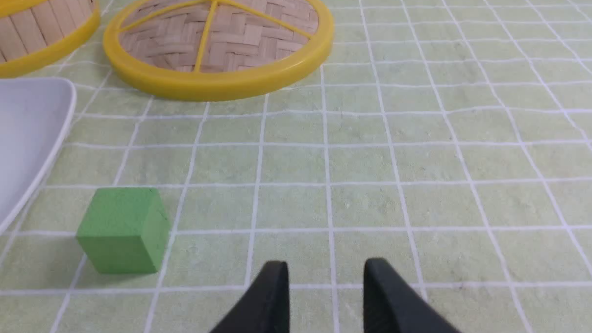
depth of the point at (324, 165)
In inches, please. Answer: 12.4 in
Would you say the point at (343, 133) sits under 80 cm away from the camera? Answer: Yes
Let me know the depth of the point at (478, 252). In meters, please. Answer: 0.257 m
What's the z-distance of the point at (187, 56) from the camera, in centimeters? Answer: 38.9 cm
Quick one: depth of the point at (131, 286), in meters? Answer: 0.247 m
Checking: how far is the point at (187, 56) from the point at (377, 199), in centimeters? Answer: 21.2 cm
